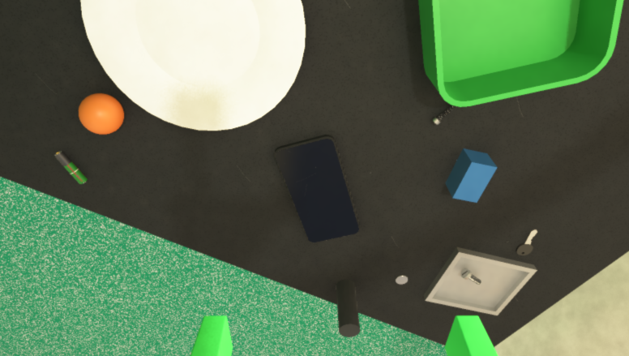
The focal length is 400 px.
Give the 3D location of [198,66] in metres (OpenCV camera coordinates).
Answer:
(-0.120, -0.115, 0.410)

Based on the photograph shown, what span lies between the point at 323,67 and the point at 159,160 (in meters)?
0.226

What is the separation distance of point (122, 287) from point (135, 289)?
4.9 centimetres

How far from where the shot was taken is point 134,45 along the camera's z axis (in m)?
0.394

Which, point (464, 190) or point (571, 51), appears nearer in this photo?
point (571, 51)

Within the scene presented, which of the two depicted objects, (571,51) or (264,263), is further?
(264,263)

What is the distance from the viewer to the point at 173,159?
475 millimetres

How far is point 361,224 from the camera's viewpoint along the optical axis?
0.533 metres

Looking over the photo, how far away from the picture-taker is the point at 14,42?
399mm

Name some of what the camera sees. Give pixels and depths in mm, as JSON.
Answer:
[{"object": "bolt", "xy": [442, 115], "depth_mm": 439}, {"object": "cylinder", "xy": [347, 309], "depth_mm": 548}, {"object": "battery", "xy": [70, 167], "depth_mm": 470}, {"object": "coin", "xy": [401, 279], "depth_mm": 590}, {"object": "block", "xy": [470, 175], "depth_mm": 453}, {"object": "plate", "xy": [198, 49], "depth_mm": 400}]

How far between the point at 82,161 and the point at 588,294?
2.599 ft

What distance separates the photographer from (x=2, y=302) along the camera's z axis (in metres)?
1.568

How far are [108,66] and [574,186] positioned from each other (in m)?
0.557

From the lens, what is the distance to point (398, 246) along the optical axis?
556mm

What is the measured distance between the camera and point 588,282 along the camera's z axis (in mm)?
674

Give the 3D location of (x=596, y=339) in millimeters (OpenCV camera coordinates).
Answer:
(444, 254, 624)

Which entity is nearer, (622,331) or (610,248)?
(610,248)

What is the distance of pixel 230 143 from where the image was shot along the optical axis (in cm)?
46.4
